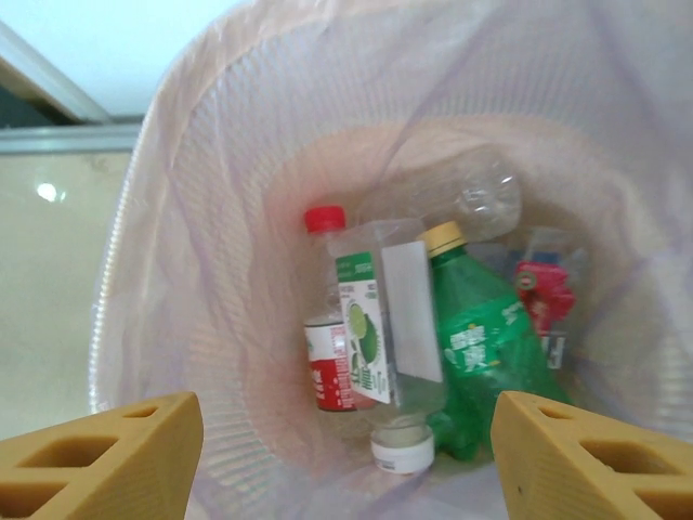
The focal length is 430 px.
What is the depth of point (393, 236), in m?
0.27
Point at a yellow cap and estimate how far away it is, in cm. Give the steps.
Location: (446, 237)
Endpoints: (427, 246), (461, 229)
Size in pixels = √((461 - 427)² + (246 - 229)²) = 38 px
Actual size ≈ 2.6 cm
Depth = focal length · actual size / size in pixels = 430 · 2.6 / 38 = 29.4 cm
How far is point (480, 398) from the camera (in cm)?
26.1
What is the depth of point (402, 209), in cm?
32.8
